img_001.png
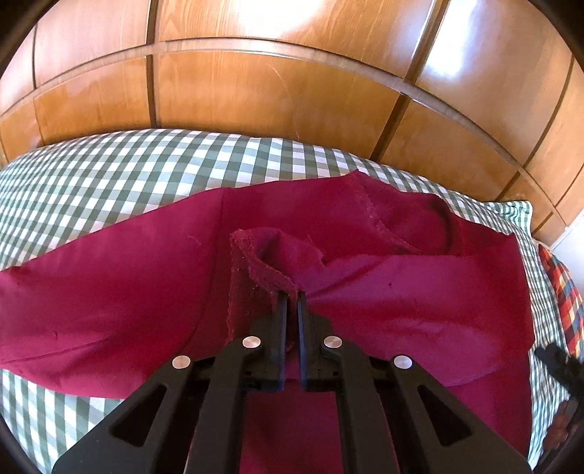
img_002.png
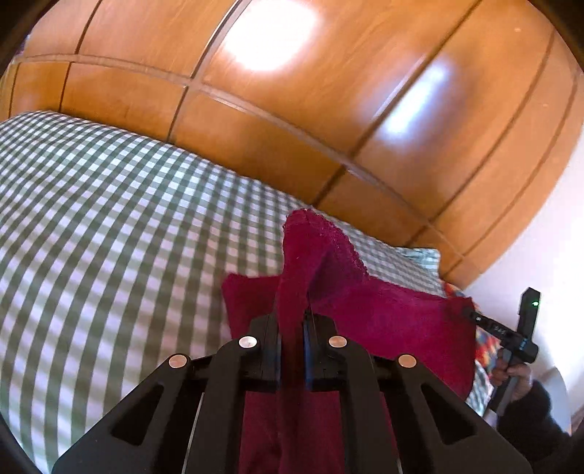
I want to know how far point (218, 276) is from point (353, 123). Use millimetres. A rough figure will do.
428
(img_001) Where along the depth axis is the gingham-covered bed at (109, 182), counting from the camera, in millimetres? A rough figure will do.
183
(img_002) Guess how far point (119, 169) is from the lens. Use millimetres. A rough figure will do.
271
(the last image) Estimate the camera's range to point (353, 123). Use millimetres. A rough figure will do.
442
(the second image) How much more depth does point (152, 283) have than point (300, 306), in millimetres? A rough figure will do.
106
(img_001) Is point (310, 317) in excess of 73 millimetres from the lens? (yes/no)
yes
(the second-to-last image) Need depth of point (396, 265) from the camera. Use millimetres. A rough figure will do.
168
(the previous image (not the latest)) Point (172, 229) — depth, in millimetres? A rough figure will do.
162
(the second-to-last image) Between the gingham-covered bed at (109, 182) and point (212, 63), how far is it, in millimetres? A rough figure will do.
215
